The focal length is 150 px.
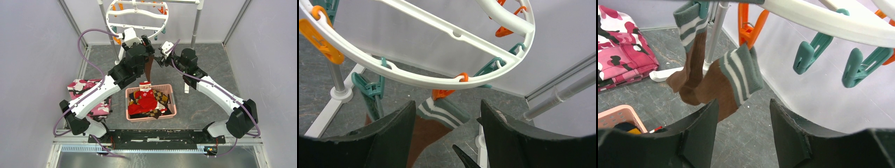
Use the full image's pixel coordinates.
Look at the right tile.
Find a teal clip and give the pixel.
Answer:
[701, 5]

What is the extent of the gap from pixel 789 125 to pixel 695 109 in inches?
16.91

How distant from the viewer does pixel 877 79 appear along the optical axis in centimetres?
39.8

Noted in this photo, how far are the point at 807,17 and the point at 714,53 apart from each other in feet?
1.864

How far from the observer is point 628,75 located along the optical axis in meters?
0.426

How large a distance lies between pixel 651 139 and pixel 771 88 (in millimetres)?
618

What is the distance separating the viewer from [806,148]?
0.199 feet

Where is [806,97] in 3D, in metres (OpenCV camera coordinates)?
(0.230, 0.050, 0.567)

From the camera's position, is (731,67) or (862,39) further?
(731,67)

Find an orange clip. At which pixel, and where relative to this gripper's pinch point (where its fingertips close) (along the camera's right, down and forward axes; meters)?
(748, 28), offset (0.005, -0.075, 0.007)

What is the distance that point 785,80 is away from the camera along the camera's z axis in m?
0.617

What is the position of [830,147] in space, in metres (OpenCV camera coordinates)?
(0.027, 0.020, 0.047)

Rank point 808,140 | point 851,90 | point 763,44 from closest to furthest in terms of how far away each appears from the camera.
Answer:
point 808,140 → point 851,90 → point 763,44

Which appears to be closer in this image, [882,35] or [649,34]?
[882,35]

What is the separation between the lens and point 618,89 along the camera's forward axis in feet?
1.388

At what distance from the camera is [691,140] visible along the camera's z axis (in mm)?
74

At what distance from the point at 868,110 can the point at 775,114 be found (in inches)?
18.04

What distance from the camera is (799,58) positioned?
0.515ft

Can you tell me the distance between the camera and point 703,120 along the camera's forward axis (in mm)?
94
